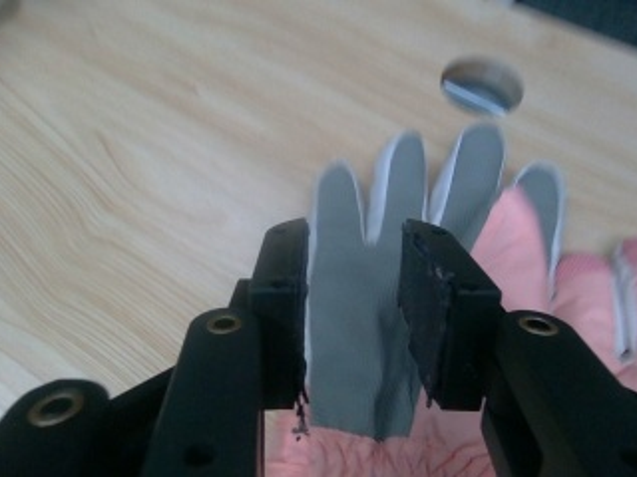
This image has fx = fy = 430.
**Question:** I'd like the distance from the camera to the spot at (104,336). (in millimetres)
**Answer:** 191

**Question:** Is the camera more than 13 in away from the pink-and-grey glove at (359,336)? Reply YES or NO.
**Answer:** NO.

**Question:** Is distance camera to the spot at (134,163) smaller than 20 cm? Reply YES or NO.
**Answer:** NO.

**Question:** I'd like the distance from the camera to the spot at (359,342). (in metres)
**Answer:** 0.153

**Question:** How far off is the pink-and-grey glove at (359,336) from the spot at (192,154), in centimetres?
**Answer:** 14.5

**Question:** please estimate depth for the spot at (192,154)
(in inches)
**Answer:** 9.4

